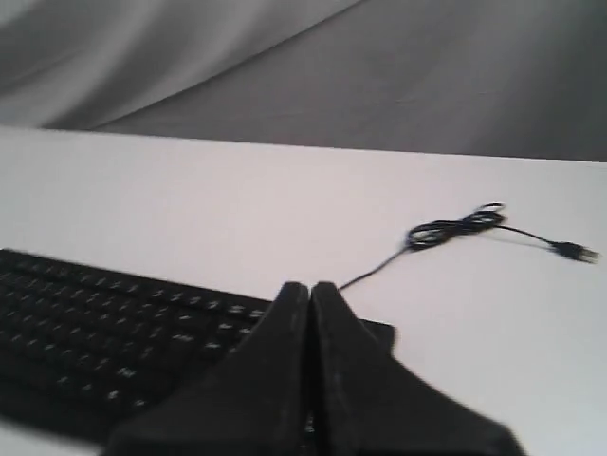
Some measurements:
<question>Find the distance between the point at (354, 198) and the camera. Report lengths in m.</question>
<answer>I'd estimate 0.564 metres.</answer>
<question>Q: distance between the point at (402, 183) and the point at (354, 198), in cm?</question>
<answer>I'd say 6.7 centimetres.</answer>
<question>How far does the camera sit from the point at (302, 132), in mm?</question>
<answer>About 1034 millimetres.</answer>
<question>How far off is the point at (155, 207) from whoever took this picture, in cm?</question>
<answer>58.5 centimetres from the camera.</answer>
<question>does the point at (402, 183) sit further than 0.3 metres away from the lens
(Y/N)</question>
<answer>Y</answer>
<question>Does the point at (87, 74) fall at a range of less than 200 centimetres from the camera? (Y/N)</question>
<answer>Y</answer>
